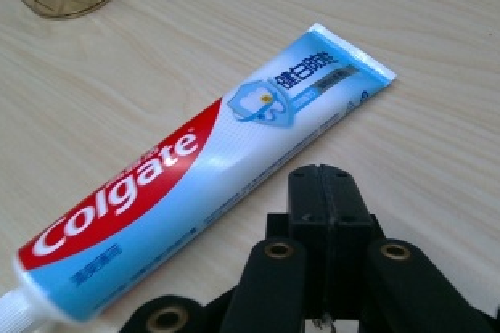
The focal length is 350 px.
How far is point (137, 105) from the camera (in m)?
0.200
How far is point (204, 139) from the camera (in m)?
0.149
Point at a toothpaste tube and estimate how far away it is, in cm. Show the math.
Pixel: (153, 206)
Edges: (143, 155), (200, 228)
Size in the image = √((200 − 143)² + (228 − 155)²) = 93 px
Actual size ≈ 3.9 cm
Depth = focal length × actual size ÷ size in the image = 350 × 3.9 ÷ 93 = 14.7 cm
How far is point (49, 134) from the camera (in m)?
0.195
